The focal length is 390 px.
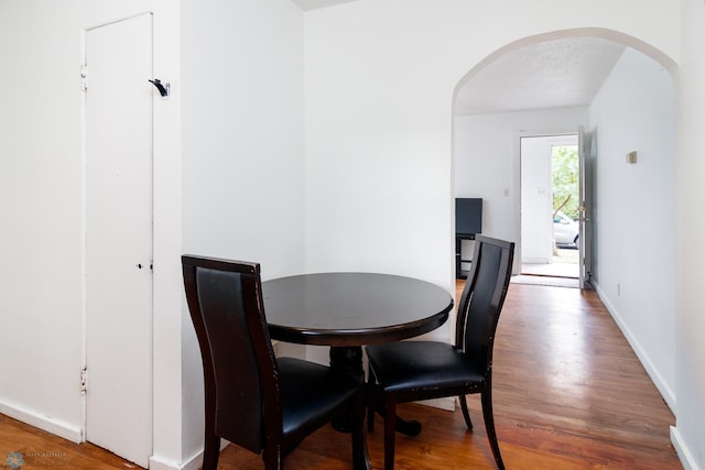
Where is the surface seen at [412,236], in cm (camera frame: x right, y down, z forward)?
(35, 1, 229)

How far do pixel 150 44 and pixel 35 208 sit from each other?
3.62ft

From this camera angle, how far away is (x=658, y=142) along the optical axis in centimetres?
255

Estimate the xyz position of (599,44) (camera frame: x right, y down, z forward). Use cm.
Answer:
(210, -162, 332)

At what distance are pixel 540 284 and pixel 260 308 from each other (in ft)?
17.2

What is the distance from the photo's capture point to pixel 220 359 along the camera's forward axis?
131cm

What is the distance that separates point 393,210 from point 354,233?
0.97 ft

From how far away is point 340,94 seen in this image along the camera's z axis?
2.43 meters

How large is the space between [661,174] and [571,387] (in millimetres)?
1475

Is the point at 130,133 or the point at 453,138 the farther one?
the point at 453,138

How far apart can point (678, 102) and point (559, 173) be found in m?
7.59

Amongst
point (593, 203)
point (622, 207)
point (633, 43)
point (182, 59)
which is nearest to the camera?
point (182, 59)

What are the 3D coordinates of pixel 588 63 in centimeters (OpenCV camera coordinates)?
(229, -167, 379)

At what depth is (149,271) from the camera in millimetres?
1694

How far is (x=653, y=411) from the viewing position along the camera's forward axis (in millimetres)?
2182

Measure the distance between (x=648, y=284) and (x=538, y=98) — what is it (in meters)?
3.14

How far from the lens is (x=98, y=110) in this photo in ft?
5.95

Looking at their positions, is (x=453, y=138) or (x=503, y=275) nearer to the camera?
(x=503, y=275)

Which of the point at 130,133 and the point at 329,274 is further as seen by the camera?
the point at 329,274

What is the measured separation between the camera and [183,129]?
5.28 feet

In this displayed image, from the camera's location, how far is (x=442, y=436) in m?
1.95

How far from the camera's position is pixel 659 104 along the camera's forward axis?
2502 mm

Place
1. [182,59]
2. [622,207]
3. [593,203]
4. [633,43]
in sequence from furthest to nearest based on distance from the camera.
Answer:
[593,203]
[622,207]
[633,43]
[182,59]
